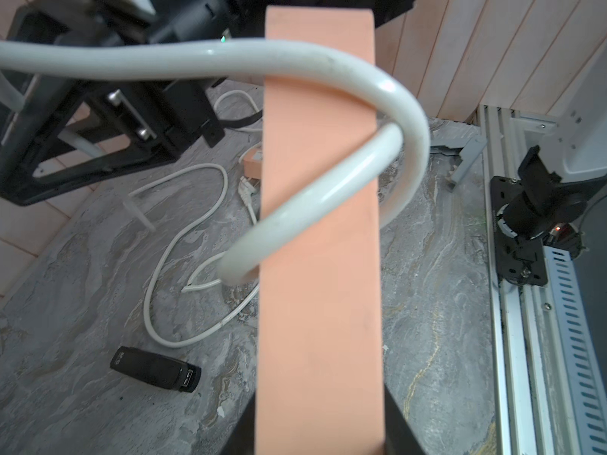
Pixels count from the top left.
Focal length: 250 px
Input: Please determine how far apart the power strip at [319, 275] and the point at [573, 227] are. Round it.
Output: 58 cm
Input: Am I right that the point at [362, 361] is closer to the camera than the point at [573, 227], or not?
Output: Yes
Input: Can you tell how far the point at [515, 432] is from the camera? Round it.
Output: 28 cm
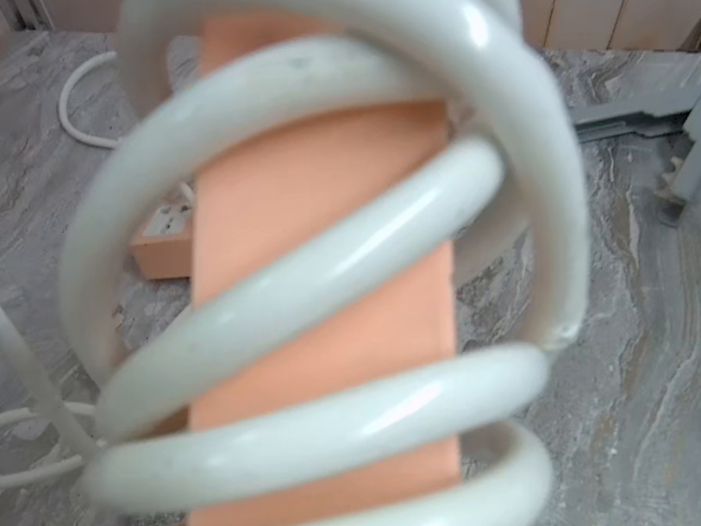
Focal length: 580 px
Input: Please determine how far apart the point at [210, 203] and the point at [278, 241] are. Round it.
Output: 1 cm
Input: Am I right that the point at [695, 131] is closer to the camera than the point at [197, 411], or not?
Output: No
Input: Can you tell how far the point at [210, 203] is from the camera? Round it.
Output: 7 cm
